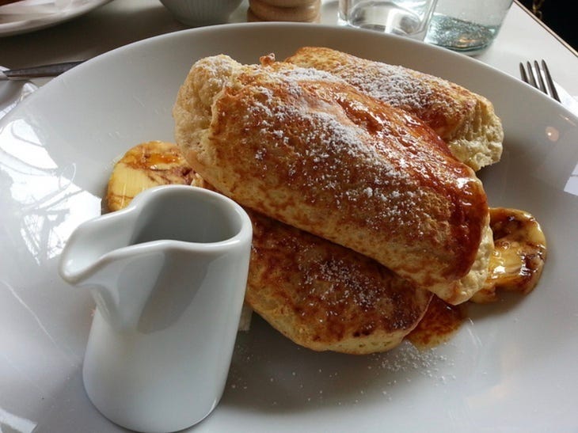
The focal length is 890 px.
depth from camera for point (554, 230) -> 13.8 in.
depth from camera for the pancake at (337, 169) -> 11.4 in.
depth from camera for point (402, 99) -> 13.5 in.
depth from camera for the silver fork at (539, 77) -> 18.2 in.
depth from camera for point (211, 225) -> 10.1 in.
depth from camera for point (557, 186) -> 14.4 in.
